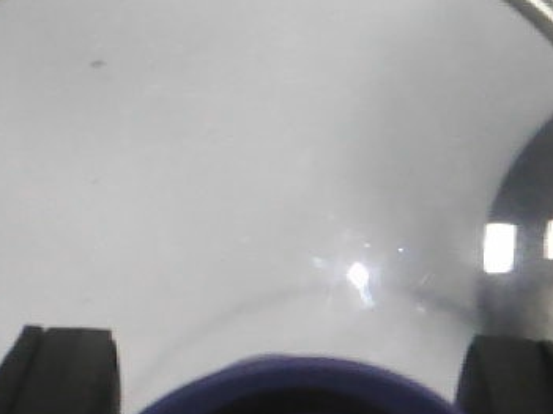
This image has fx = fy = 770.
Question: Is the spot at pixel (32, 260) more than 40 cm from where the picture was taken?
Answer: nope

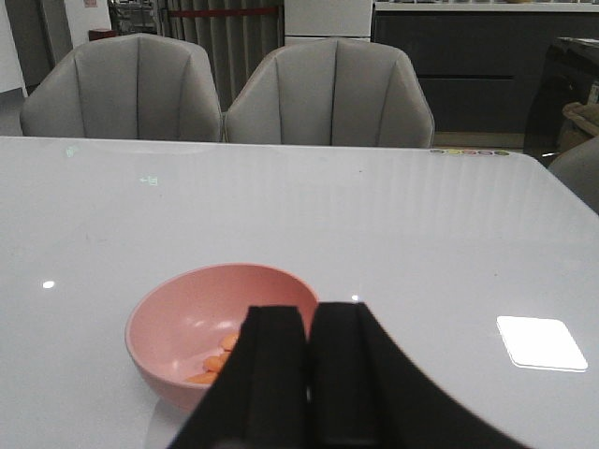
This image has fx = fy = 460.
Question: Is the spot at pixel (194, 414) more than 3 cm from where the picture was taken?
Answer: yep

